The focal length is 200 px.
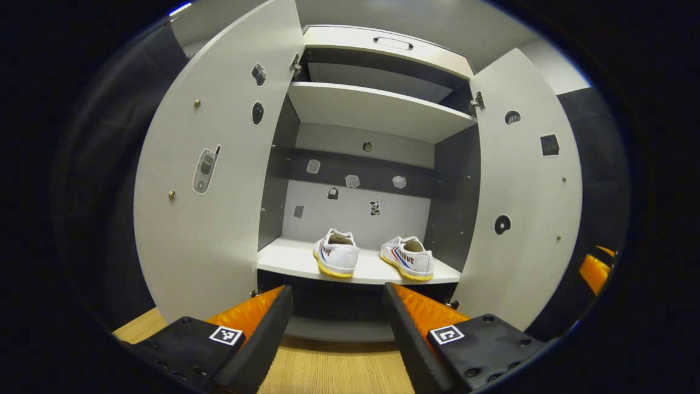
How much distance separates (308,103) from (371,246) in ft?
1.862

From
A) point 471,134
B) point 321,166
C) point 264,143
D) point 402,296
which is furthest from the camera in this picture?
point 321,166

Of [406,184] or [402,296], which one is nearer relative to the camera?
[402,296]

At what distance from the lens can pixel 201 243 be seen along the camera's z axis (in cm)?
16.1

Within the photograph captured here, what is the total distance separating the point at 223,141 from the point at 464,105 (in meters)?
0.608

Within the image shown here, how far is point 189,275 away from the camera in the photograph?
0.131 metres

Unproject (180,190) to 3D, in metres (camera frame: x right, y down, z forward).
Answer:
(-0.151, -0.008, 0.124)

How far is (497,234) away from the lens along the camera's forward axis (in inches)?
11.83

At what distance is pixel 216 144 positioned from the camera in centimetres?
17.2

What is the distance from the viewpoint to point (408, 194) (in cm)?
67.3

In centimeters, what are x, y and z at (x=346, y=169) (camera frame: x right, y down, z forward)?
(-1.3, -10.5, 64.5)

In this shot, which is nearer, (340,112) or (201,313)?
(201,313)

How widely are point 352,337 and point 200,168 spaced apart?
533 millimetres

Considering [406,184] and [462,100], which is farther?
[406,184]

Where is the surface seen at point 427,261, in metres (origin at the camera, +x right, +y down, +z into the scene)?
(0.156, 0.143, 0.344)

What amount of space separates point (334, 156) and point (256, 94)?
415mm

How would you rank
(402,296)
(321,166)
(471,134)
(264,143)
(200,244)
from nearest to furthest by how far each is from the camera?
(402,296)
(200,244)
(264,143)
(471,134)
(321,166)

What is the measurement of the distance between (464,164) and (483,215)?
191 millimetres

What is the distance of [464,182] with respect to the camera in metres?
0.469

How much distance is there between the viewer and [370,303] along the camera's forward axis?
574 mm

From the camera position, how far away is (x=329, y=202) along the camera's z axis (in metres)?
0.644

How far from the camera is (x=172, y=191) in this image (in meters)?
0.113

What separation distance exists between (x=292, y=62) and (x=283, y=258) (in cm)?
52.7
